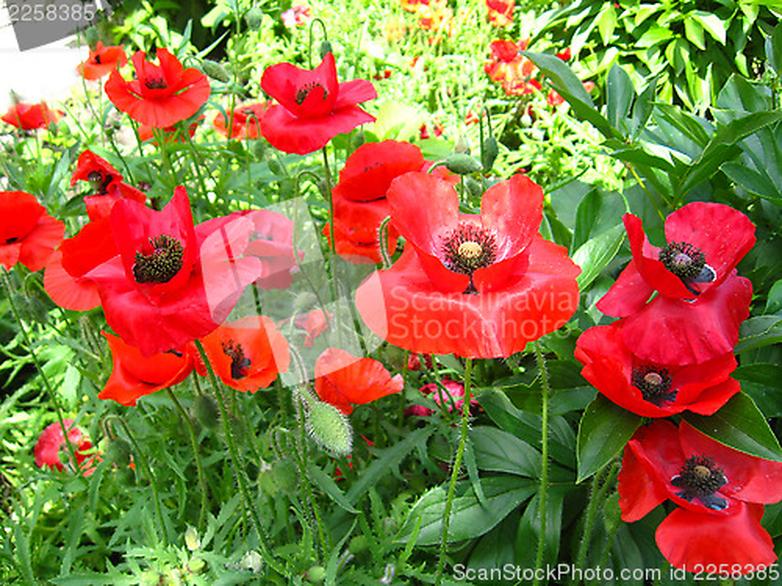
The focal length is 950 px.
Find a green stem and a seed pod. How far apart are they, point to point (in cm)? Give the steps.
Green stem: pixel (240, 464), depth ≈ 37.2 cm
Seed pod: pixel (329, 428), depth ≈ 35.6 cm
Gap in the image plane ≈ 3.9 cm
Depth gap = 37.2 − 35.6 = 1.6 cm
Straight-line distance = √(gap in the image plane² + depth gap²) = √(3.9² + 1.6²) = 4.2 cm
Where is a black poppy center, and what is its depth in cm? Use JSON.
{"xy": [701, 482], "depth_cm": 37.4}
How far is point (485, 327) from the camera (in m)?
0.310
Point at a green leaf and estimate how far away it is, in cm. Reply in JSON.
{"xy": [466, 510], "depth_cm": 44.4}
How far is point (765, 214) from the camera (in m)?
0.493
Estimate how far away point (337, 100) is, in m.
0.458
